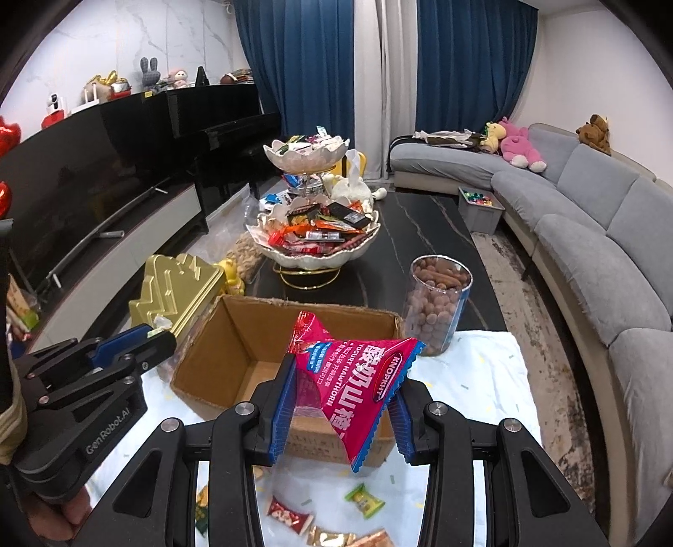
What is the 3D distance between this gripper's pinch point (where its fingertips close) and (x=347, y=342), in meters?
0.032

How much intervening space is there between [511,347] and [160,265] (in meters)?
0.626

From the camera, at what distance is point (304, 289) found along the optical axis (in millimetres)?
557

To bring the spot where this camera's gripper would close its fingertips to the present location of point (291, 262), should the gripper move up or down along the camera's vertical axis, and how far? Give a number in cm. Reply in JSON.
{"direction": "up", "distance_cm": 8.7}

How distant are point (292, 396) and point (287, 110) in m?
2.686

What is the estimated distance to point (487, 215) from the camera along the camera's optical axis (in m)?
1.418

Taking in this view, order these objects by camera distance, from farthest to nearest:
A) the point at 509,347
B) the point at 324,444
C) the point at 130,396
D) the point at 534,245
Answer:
the point at 534,245 > the point at 509,347 > the point at 324,444 > the point at 130,396

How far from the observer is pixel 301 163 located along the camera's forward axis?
0.489 metres

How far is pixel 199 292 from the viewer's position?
396mm

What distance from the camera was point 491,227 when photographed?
146.2 centimetres

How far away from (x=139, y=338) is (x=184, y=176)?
1.827m

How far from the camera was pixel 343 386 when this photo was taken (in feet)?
0.294

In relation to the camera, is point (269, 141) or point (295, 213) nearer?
point (295, 213)

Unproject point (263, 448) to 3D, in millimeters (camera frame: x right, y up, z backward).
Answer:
(-21, -44, -60)

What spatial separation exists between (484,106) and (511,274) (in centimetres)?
183.4

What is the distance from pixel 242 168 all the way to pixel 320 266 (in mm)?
1740

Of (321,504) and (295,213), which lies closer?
(321,504)

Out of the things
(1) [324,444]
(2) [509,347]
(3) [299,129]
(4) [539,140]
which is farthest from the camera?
(3) [299,129]

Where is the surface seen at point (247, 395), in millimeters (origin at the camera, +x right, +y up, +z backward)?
(-141, -161, -354)

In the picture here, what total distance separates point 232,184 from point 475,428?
2302 millimetres

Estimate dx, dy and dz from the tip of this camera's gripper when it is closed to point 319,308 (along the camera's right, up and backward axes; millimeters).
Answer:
(-26, 14, -173)

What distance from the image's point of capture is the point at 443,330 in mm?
376

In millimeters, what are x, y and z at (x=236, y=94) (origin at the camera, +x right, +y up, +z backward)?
(-962, 1802, -1746)

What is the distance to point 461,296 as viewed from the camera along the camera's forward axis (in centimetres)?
33.5

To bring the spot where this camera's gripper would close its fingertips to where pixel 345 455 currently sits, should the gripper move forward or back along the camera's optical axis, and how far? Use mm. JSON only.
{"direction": "forward", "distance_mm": 105}

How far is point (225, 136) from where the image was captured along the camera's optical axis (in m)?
1.434
